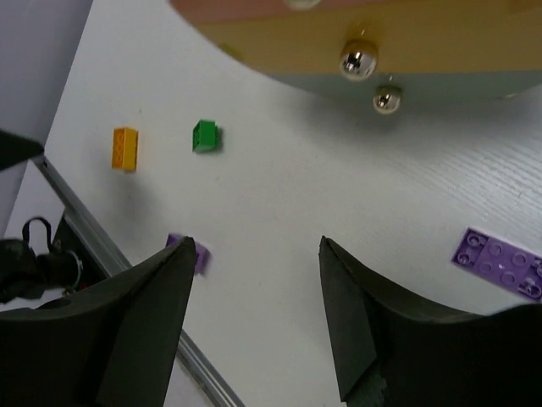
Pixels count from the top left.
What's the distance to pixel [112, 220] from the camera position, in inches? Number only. 22
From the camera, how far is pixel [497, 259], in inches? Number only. 10
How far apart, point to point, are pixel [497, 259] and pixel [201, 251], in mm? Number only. 315
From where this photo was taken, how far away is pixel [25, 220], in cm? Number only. 72
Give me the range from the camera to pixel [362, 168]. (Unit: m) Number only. 0.33
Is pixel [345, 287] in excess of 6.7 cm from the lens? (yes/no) yes
